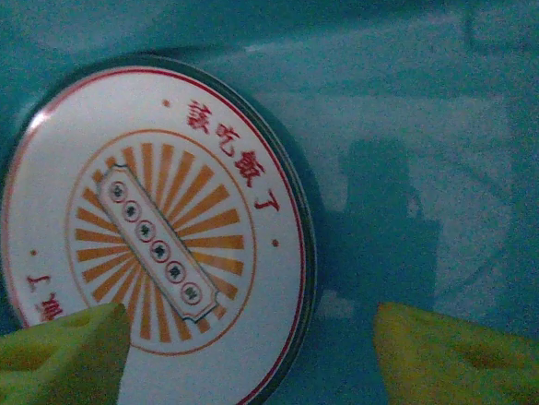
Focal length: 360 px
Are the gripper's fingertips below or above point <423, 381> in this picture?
above
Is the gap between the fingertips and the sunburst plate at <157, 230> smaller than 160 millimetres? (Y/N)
Y
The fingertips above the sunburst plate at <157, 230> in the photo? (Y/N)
N
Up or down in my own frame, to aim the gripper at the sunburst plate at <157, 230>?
down
